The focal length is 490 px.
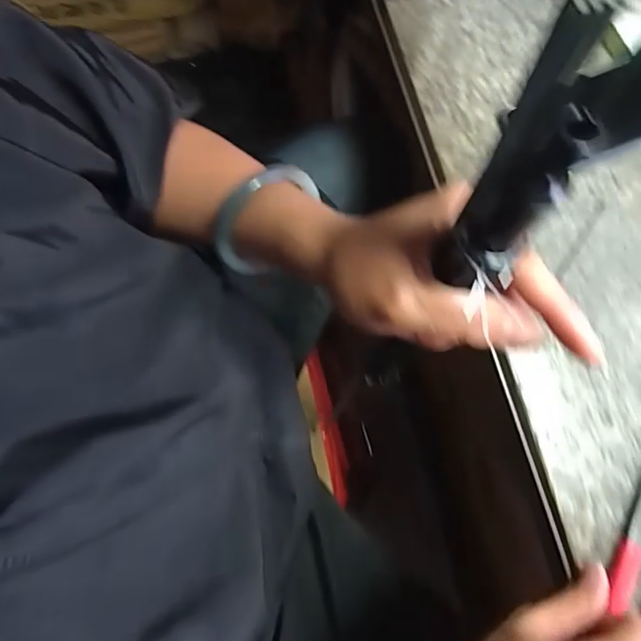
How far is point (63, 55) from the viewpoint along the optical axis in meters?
0.246

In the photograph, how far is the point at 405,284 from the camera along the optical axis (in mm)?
193

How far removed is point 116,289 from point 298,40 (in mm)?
1166

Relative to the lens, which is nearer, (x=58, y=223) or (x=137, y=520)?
(x=58, y=223)

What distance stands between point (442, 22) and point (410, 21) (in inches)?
1.15

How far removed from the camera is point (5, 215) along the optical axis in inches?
7.93

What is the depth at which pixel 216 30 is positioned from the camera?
46.29 inches

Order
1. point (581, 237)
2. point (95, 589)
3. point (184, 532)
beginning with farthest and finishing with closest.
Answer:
point (581, 237)
point (184, 532)
point (95, 589)

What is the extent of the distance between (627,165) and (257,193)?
0.957 ft

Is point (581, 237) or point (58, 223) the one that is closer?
point (58, 223)

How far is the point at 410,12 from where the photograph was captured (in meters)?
0.387

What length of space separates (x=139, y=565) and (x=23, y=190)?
7.17 inches

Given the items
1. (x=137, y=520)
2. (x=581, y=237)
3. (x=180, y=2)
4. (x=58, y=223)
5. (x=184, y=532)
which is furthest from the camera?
(x=180, y=2)

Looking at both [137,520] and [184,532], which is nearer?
[137,520]

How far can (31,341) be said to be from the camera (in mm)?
214

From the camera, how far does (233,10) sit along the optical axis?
1.126 metres

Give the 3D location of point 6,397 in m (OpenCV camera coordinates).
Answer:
(-0.119, 0.024, 0.209)

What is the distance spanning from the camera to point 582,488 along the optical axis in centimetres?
33.0

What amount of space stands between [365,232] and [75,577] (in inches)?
7.29

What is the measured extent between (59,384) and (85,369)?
0.042 ft

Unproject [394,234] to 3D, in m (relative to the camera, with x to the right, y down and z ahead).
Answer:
(0.032, -0.039, 0.203)

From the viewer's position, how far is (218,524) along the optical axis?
1.112 feet

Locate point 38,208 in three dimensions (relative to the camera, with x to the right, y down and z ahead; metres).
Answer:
(-0.119, -0.051, 0.212)
